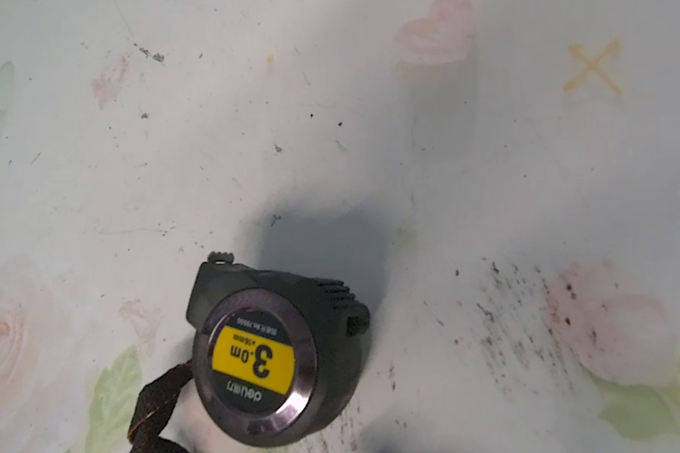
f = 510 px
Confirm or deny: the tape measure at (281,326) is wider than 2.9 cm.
yep

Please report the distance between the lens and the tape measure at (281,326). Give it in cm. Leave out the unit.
17.9

